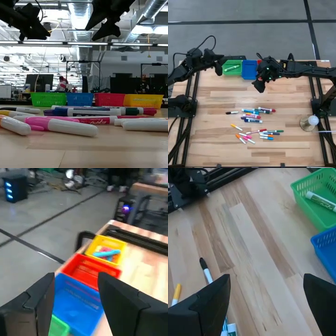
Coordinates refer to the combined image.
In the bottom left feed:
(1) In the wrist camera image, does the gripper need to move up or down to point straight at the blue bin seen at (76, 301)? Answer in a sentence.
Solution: Shift down, then it points at the blue bin seen at (76, 301).
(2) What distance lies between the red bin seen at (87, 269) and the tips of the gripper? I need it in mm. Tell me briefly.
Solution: About 408 mm from the red bin seen at (87, 269).
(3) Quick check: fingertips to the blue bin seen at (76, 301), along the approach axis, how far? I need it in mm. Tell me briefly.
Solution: About 253 mm, forward only.
